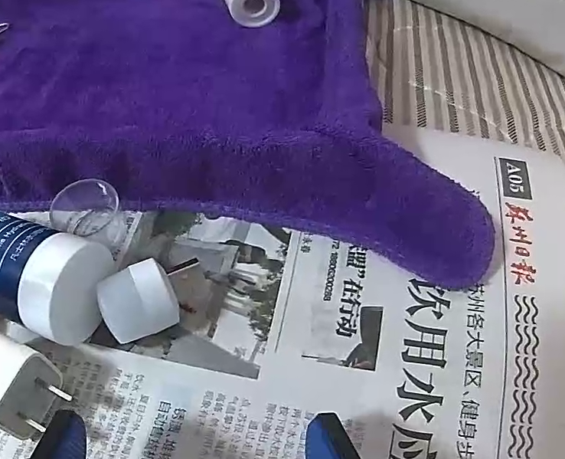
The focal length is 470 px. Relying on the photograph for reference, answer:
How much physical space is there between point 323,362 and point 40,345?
10.0 centimetres

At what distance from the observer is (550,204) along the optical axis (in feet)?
0.56

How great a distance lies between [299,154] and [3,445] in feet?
0.46

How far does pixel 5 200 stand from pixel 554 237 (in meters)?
0.23

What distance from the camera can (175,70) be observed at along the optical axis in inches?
9.22

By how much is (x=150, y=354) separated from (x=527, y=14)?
0.27m

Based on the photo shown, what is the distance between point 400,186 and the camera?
147 millimetres

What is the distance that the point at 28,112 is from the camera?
8.80 inches

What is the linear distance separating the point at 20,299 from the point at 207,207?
0.253ft

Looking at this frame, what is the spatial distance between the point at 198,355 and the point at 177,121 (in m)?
0.11

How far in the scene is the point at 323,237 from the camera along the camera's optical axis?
174mm

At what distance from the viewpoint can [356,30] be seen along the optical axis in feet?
0.65

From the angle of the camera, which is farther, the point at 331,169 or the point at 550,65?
the point at 550,65

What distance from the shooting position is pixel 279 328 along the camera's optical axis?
153 mm

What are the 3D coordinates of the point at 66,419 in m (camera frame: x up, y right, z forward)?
(-0.044, -0.049, 0.094)

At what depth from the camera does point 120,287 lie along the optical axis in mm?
137

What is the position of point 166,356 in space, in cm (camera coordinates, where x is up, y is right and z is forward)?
(-4.2, -3.8, 14.7)

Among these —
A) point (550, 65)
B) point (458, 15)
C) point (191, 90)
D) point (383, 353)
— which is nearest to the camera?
point (383, 353)

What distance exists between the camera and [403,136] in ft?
0.67

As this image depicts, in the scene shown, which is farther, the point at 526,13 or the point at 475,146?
the point at 526,13

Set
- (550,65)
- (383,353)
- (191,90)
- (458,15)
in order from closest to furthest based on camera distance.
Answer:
(383,353) → (191,90) → (550,65) → (458,15)

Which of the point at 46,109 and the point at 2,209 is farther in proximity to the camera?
the point at 46,109

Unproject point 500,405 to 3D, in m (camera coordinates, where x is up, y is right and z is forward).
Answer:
(-0.053, 0.072, 0.133)
